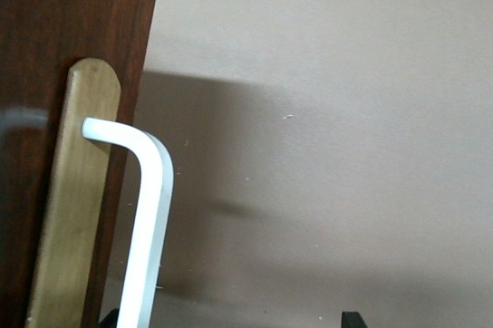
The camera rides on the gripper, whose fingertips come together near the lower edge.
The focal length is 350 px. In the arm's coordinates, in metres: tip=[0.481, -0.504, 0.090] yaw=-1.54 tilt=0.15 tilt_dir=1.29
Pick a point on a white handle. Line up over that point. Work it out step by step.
White handle: at (156, 185)
Going straight down, the gripper lands at: (267, 262)
Error right in the image ~ -0.013 m
Error up in the image ~ 0.065 m
Image right, in the arm's axes = (cos(yaw), sin(yaw)) = (cos(-1.54), sin(-1.54)) = (0.031, -1.000)
Image up, in the arm's axes = (-sin(yaw), cos(yaw)) = (1.000, 0.031)
Move = error right * image right + error up * image up = -0.013 * (0.031, -1.000) + 0.065 * (1.000, 0.031) = (0.065, 0.015) m
Goal = tip + move = (0.481, -0.504) + (0.065, 0.015) = (0.546, -0.489) m
Length of the move = sqrt(0.065**2 + 0.015**2) = 0.067 m
Lined up before the move (within 0.02 m)? 0.067 >= 0.02, so no
